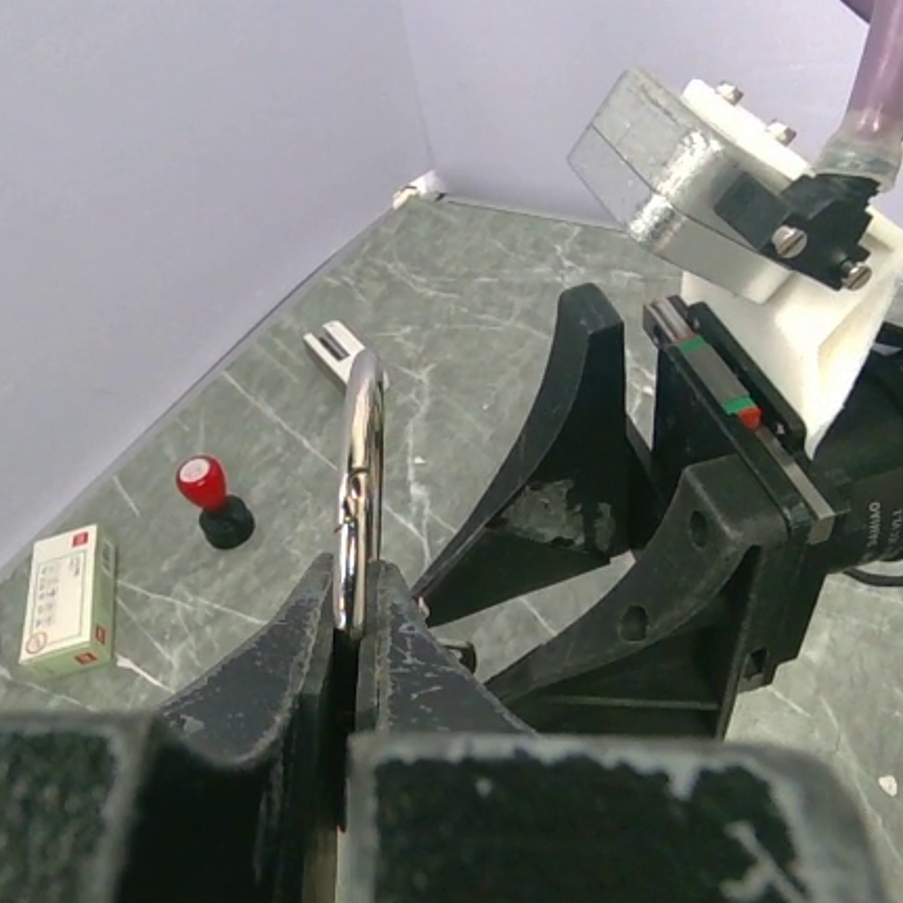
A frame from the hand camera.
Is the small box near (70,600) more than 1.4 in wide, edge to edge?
Yes.
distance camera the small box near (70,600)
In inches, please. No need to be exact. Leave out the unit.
24
